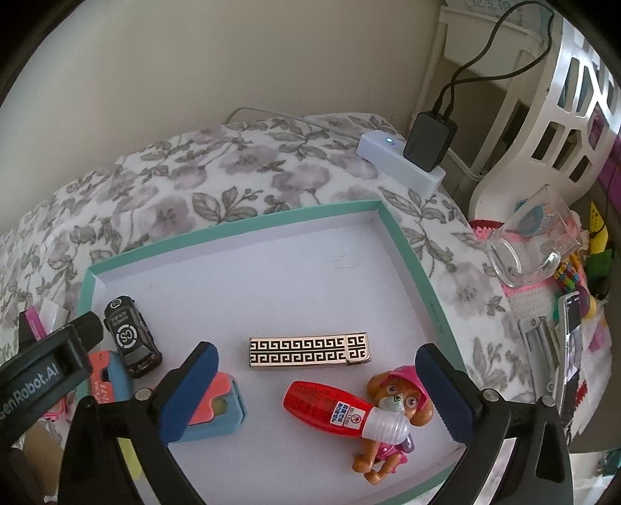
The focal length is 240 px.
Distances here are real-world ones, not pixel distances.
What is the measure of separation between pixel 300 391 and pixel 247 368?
4.7cm

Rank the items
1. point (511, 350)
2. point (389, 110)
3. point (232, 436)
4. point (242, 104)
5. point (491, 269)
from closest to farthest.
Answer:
1. point (232, 436)
2. point (511, 350)
3. point (491, 269)
4. point (242, 104)
5. point (389, 110)

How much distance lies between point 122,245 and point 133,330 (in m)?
0.131

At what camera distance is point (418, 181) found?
25.6 cm

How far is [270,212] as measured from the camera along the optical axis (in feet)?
0.760

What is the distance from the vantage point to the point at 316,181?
0.259 m

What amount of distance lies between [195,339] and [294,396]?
0.090 m

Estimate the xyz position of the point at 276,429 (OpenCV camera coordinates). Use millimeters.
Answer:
(-26, 107, 138)

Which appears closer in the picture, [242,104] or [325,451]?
[325,451]

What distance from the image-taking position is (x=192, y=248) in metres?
0.187

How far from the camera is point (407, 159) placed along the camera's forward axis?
0.252 m

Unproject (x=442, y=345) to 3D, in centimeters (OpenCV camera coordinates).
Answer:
(9.9, 5.6, 16.1)

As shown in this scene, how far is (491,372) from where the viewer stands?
0.163 metres

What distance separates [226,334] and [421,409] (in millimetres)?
146

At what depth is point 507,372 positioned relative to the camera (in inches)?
6.40

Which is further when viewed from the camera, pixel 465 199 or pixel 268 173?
pixel 465 199

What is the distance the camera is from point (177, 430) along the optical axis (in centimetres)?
6.0

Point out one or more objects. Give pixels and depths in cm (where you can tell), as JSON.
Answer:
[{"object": "gold patterned lighter", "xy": [309, 350], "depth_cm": 15.3}, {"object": "toy dog", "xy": [382, 391], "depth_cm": 13.3}, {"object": "glass cup", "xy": [532, 241]}, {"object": "white power strip", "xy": [400, 163], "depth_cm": 25.9}, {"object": "red bottle", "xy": [334, 404], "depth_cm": 12.1}, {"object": "black toy car", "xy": [130, 336], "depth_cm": 12.9}]
